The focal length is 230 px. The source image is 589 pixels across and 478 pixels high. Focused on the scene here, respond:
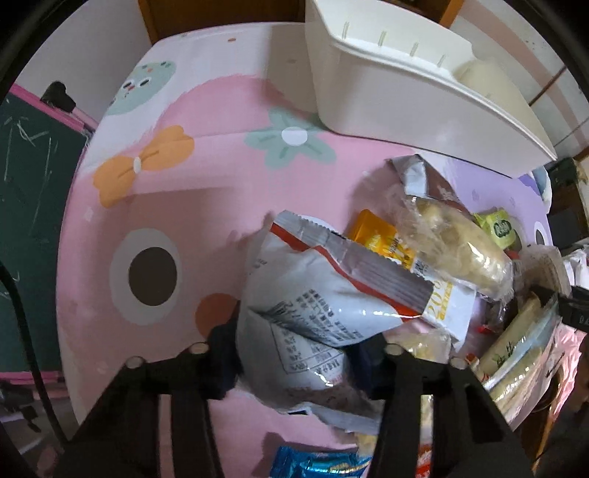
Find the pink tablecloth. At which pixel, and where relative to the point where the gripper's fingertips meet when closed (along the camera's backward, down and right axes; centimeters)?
(184,206), offset (-1.6, -6.5, -7.7)

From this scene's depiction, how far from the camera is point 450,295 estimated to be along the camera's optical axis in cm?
12.6

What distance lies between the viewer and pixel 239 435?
113 millimetres

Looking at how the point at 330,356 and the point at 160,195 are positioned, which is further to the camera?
the point at 160,195

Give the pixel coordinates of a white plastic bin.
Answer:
(387, 85)

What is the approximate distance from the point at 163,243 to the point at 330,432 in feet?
0.58

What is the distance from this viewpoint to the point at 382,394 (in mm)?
64

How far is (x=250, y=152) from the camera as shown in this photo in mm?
159

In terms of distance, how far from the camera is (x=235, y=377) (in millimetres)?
82

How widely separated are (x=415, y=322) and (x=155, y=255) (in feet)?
0.61

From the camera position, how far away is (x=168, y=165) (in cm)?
15.3

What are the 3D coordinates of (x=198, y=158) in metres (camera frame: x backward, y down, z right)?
(-0.156, -0.071, -0.074)

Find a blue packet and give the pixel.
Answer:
[317, 465]

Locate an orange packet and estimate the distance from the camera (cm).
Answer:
(379, 235), 13.1 cm

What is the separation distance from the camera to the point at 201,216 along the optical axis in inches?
5.73

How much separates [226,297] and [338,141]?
0.15 meters

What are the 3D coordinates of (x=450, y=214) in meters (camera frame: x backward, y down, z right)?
(-0.109, -0.021, 0.093)

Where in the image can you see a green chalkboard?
[26, 206]

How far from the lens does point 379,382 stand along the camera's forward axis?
6.5 cm

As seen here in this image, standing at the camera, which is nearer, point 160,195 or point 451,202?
point 451,202

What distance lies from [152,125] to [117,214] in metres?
0.09

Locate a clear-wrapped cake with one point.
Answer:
(457,246)
